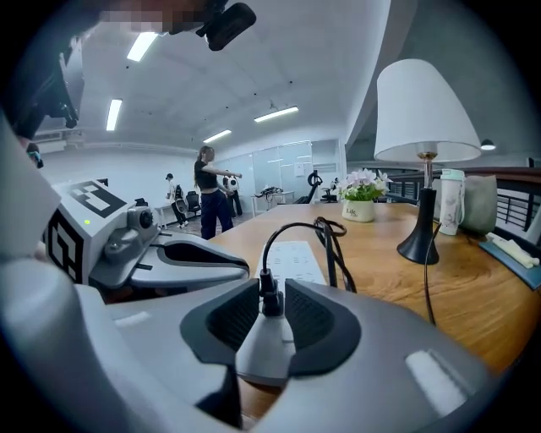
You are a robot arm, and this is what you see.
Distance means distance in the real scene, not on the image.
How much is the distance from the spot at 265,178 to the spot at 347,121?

About 2.97 m

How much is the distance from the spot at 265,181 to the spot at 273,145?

About 1.22 m

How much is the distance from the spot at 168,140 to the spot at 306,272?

About 5.40 m

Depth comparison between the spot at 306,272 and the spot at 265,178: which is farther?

The spot at 265,178

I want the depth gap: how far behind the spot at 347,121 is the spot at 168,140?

About 0.74 m

